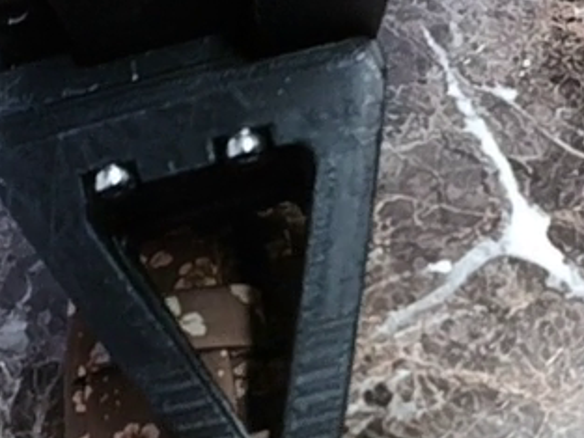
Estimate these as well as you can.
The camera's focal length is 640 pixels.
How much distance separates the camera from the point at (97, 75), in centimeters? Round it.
9 cm
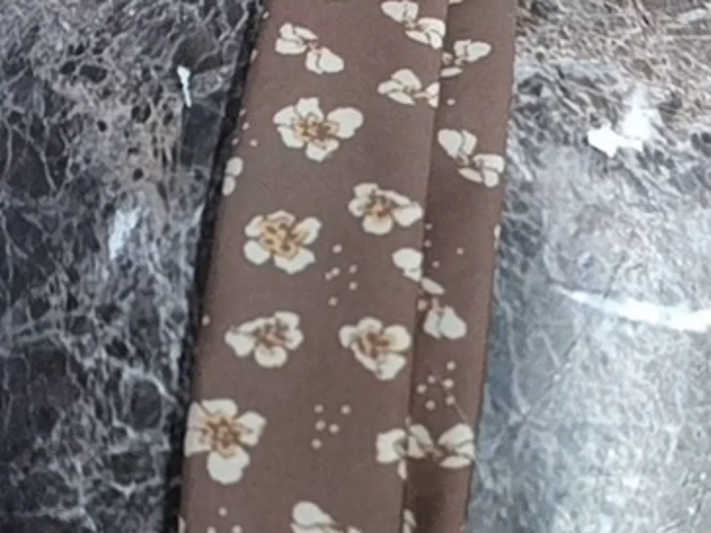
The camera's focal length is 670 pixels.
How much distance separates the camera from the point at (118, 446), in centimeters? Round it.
10 cm
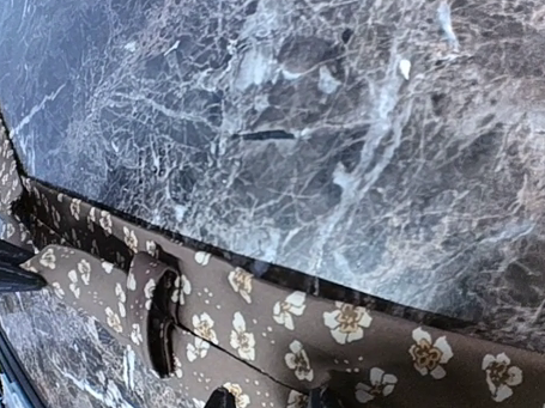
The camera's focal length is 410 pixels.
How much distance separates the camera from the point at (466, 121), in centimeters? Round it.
7 cm
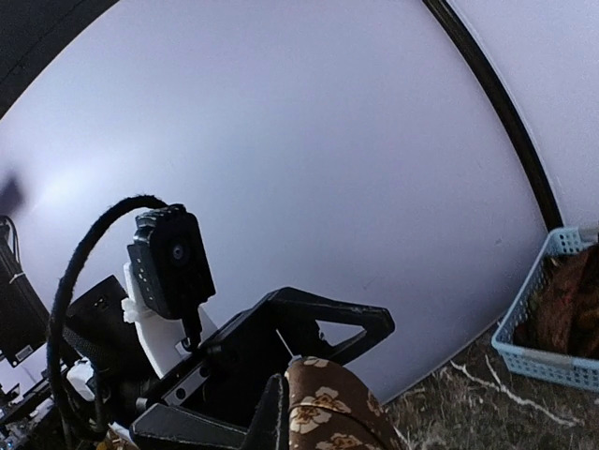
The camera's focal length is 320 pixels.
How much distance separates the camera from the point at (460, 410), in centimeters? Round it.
40 cm
